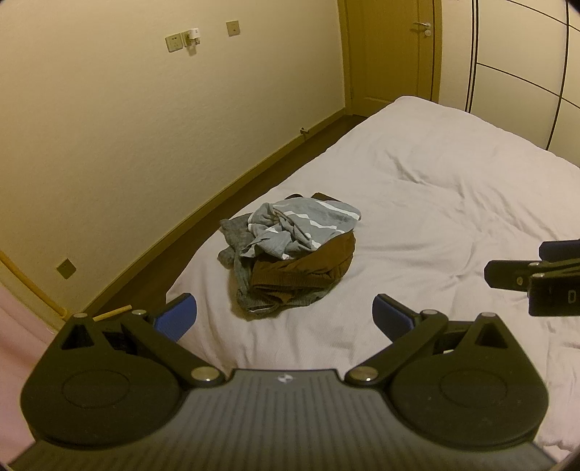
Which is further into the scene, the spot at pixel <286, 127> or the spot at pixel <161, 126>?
The spot at pixel <286, 127>

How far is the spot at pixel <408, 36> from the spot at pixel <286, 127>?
4.5 ft

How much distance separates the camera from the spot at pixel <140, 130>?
3.7 ft

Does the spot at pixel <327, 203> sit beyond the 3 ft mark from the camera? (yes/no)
No

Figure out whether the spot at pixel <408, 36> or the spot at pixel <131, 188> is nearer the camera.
The spot at pixel <131, 188>

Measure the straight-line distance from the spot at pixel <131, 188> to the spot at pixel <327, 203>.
3.8 ft

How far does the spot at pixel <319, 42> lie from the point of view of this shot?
5.9 ft

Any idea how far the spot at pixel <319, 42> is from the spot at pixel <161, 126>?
4.9 ft

